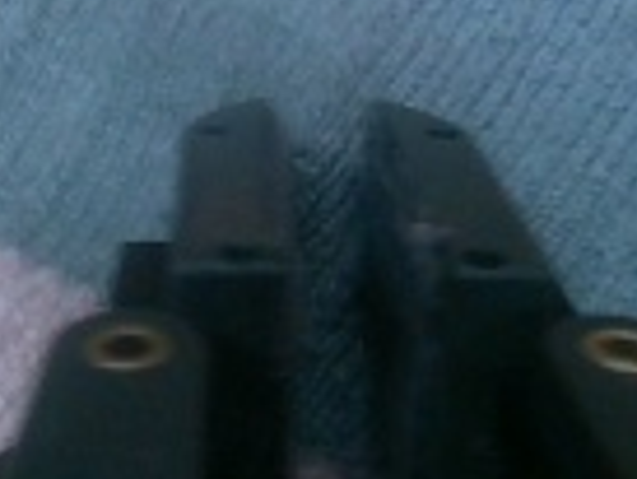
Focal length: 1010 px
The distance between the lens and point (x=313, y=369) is 9.5 cm.
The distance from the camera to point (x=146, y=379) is 6.6 cm.
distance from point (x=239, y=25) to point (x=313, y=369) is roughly 3.7 cm
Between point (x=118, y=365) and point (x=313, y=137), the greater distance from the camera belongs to point (x=313, y=137).
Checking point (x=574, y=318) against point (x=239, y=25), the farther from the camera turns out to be point (x=239, y=25).
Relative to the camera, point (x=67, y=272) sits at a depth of 9.4 cm.
